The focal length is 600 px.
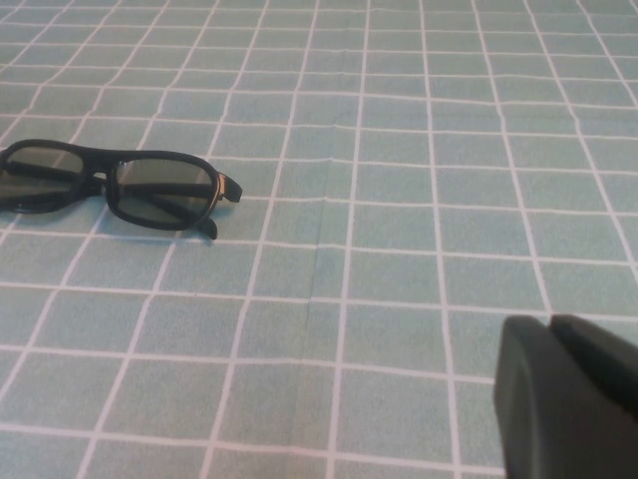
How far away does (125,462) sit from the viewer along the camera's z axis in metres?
0.240

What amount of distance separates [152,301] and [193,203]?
0.068 meters

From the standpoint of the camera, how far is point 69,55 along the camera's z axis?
0.519 m

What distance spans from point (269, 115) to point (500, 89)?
0.173m

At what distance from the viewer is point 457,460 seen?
0.237 meters

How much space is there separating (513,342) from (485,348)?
7.05 inches

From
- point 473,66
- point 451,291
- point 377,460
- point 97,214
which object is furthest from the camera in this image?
point 473,66

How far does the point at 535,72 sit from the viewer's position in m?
0.472

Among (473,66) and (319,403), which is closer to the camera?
(319,403)

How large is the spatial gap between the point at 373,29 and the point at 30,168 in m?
0.315

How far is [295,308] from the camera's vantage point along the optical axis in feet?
0.972

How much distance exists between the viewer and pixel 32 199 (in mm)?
360

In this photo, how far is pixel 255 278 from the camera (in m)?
0.313

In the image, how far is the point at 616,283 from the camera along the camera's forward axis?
304 millimetres

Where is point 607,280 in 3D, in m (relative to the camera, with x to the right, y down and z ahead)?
(0.146, 0.014, 0.306)

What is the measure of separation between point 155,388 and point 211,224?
0.355ft

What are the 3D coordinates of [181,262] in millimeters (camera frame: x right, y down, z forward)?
(-72, 6, 323)

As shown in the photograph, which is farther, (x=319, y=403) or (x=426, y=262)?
(x=426, y=262)

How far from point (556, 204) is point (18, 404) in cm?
29.7

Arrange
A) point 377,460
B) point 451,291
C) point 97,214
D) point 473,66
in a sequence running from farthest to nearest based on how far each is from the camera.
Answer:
point 473,66 → point 97,214 → point 451,291 → point 377,460

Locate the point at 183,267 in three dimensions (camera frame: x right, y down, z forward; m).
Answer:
(-0.070, 0.008, 0.321)

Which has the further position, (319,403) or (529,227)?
(529,227)

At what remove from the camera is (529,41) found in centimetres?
51.3
